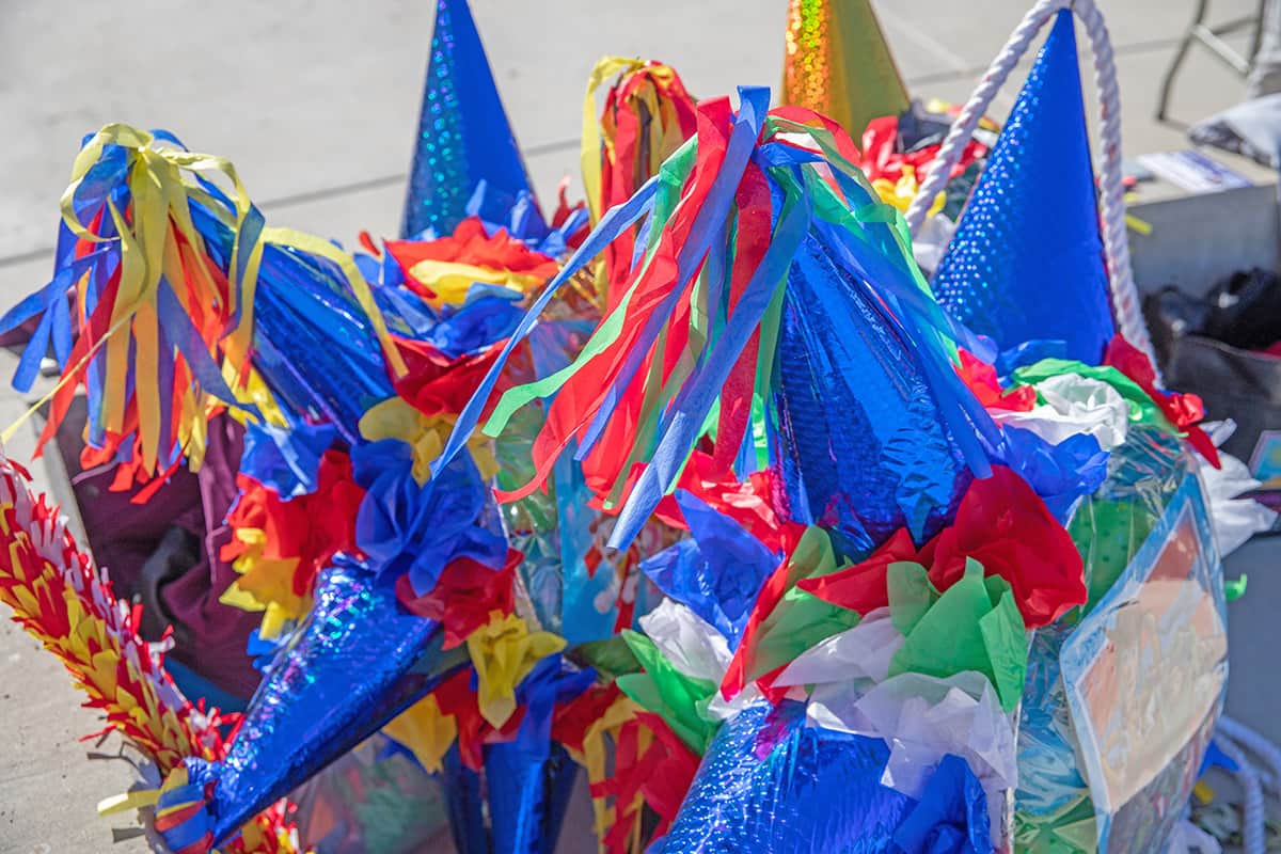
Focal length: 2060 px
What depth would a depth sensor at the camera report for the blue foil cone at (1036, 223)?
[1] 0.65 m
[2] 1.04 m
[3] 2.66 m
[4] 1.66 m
[4]

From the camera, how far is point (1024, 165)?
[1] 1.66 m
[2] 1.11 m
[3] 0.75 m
[1]

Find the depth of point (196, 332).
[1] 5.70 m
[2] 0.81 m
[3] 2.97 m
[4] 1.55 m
[4]

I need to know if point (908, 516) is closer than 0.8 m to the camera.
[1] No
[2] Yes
[1]

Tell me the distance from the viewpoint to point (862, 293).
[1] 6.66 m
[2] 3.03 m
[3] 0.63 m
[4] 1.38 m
[4]

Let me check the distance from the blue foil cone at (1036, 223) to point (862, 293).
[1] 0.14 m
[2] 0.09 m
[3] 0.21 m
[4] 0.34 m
[4]

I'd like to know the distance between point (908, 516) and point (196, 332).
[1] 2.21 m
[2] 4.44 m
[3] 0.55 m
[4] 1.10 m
[3]

